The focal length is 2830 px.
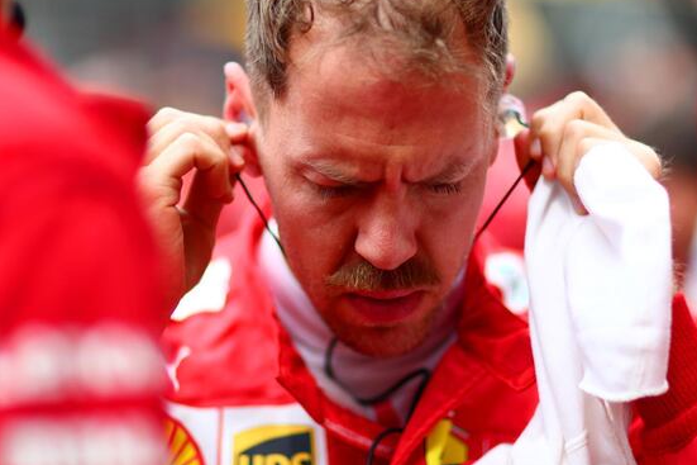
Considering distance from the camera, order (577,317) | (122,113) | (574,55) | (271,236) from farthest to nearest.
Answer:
(574,55), (271,236), (577,317), (122,113)

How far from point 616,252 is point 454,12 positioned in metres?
0.46

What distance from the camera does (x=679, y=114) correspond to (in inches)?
424

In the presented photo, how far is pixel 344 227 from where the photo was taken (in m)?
4.24

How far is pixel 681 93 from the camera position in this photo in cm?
1165

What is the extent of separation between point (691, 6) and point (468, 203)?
21.0ft

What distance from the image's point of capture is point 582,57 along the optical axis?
2171cm

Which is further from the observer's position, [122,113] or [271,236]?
[271,236]

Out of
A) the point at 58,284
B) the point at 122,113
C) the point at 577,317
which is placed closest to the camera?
the point at 58,284

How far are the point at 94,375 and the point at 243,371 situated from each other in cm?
253

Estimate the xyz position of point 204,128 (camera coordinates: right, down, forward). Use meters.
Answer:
(-0.23, -0.17, 4.51)

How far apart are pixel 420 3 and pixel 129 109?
1457 mm

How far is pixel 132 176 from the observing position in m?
2.42

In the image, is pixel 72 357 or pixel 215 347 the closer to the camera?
pixel 72 357

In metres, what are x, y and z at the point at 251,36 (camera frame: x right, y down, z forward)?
(-0.16, -0.32, 4.58)

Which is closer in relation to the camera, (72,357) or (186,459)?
(72,357)

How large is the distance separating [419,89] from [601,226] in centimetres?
33

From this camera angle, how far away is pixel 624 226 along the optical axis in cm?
396

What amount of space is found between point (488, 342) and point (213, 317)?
50cm

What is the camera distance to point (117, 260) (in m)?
2.18

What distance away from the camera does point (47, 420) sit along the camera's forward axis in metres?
2.10

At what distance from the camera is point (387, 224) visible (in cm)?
414

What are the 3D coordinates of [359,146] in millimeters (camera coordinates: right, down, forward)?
(17, -125, 4117)
